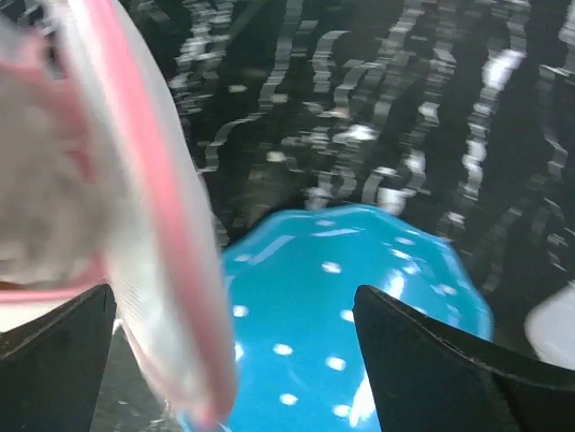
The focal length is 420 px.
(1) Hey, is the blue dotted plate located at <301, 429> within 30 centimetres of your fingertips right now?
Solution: Yes.
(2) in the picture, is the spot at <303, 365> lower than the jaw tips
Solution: Yes.
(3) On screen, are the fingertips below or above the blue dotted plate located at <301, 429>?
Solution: Above.
